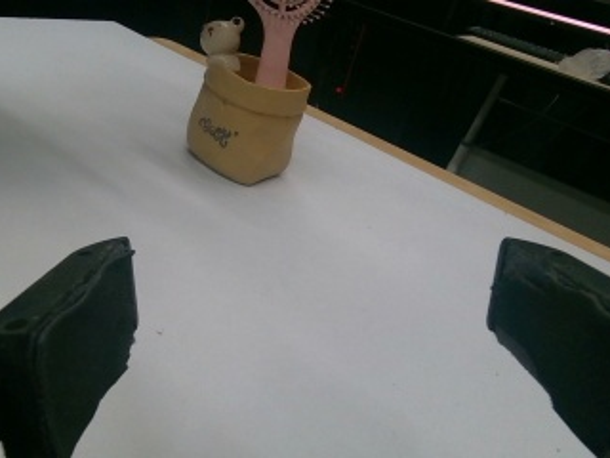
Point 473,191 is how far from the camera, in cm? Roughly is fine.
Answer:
Estimated at 49 cm.
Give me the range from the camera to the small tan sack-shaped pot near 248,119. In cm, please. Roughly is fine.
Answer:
The small tan sack-shaped pot near 248,119 sits about 29 cm away.
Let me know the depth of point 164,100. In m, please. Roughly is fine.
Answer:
Depth: 0.41 m.
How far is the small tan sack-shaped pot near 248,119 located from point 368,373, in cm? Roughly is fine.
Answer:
~18 cm
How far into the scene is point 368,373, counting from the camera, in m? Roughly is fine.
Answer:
Around 0.20 m.
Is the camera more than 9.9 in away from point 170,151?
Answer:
Yep.
